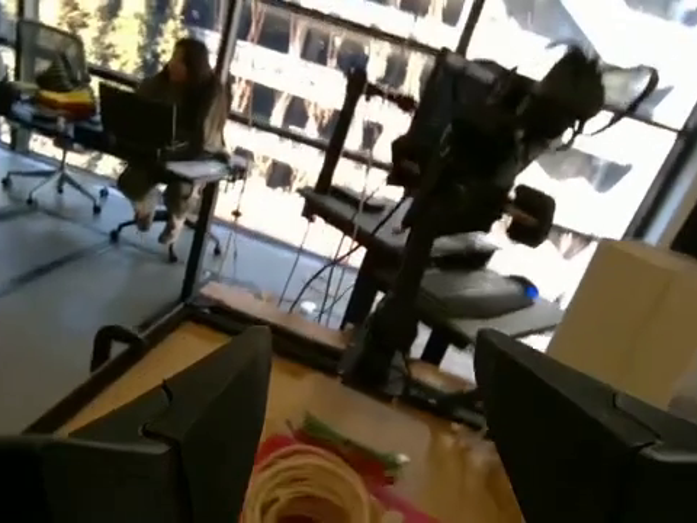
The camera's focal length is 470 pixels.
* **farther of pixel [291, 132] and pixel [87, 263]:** Pixel [291, 132]
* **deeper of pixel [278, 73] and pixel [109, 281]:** Pixel [278, 73]
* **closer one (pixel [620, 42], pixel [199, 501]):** Pixel [199, 501]
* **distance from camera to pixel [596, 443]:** 0.2 ft
